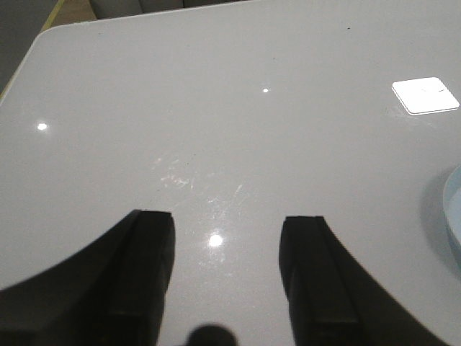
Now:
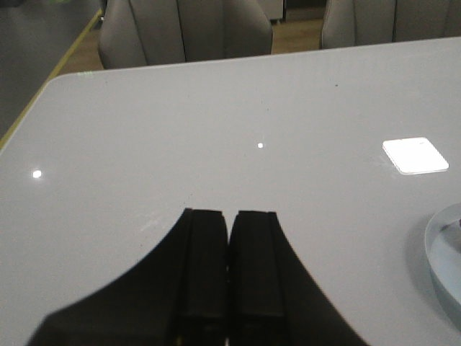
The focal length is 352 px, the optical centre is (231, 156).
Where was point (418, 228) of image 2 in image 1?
[435, 185]
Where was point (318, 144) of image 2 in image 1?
[328, 96]
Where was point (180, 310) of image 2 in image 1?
on the gripper
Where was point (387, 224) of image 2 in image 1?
[402, 181]
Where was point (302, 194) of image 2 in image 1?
[312, 152]
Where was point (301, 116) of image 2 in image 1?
[310, 65]
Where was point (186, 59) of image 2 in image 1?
[184, 4]
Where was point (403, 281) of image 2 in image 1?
[418, 240]
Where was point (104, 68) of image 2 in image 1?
[97, 17]
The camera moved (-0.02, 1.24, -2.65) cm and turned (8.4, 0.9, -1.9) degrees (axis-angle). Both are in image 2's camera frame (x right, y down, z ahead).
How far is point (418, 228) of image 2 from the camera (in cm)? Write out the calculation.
In image 1: (435, 185)
Lens distortion: small
Corrected for the turn = (435, 185) rotated by (-8.4, -0.9, 1.9) degrees = (431, 244)
Parallax in y = 244 - 228 = 16 px
Pixels from centre = 244 - 156 = 88 px
Depth = (focal length · move down - pixels from centre · move ahead) / parallax = (352 · 1.24 - 88 · (-2.65)) / 16 = (436.48 - (-233.2)) / 16 = 669.68 / 16 = 41.9 cm
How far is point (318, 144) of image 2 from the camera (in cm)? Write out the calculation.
In image 1: (328, 96)
Lens distortion: small
Corrected for the turn = (328, 96) rotated by (-8.4, -0.9, 1.9) degrees = (322, 151)
Parallax in y = 151 - 144 = 7 px, too small to triangulate
Estimated depth ≈ 56.9 cm
